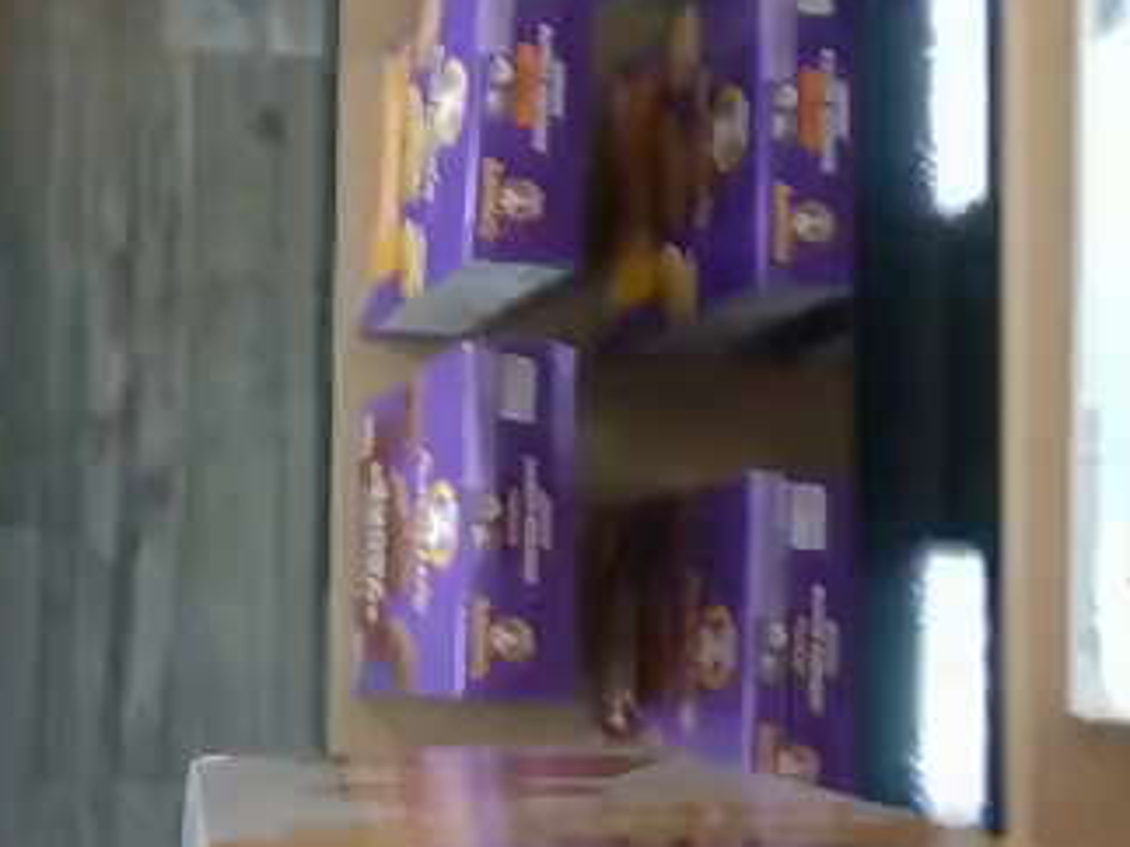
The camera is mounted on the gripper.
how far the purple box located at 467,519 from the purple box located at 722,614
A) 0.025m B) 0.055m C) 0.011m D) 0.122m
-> D
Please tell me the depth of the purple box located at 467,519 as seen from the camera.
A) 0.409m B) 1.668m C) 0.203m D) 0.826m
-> D
